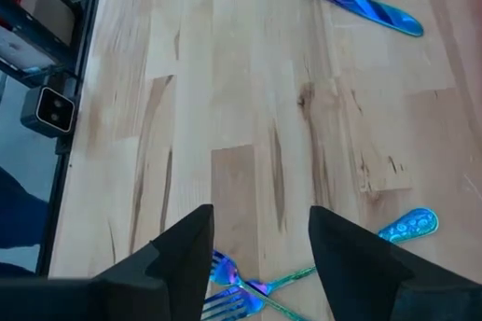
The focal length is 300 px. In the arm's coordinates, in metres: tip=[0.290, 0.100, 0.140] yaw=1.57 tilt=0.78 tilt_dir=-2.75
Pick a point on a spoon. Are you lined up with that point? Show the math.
Spoon: at (409, 224)
Going straight down, the gripper lands at: (315, 249)
Offset right in the picture ≈ 0.070 m
Offset up in the picture ≈ 0.016 m
Picture right, in the arm's axes = (cos(yaw), sin(yaw)) = (cos(1.57), sin(1.57)) = (0.001, 1.000)
Picture up, in the arm's axes = (-sin(yaw), cos(yaw)) = (-1.000, 0.001)
Move = offset right × picture right + offset up × picture up = 0.070 × (0.001, 1.000) + 0.016 × (-1.000, 0.001) = (-0.016, 0.070) m
Target = tip + move = (0.290, 0.100) + (-0.016, 0.070) = (0.274, 0.170) m
Length of the move = √((-0.016)² + 0.070²) = 0.072 m
Lined up (within 0.02 m)? 0.072 ≥ 0.02, so no
